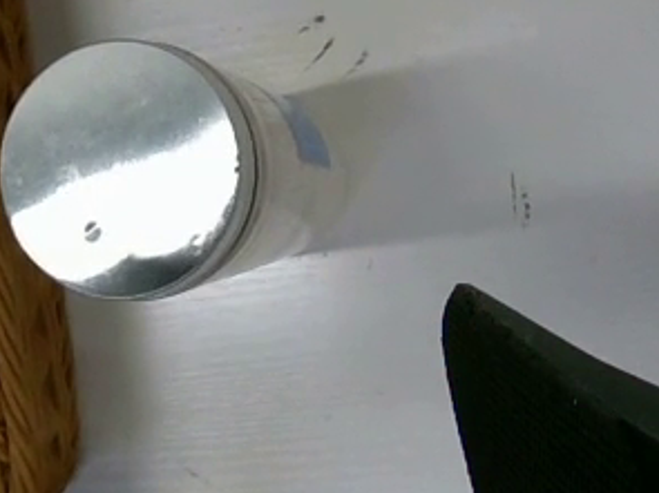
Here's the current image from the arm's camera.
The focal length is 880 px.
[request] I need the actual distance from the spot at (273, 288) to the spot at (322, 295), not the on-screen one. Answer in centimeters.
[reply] 1.9cm
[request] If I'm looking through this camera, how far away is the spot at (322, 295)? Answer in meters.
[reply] 0.331m
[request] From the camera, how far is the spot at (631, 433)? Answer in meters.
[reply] 0.089m
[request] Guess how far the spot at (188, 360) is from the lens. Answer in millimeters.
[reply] 340mm
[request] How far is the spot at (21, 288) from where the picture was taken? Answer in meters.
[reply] 0.299m
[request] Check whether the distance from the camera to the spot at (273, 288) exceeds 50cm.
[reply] no
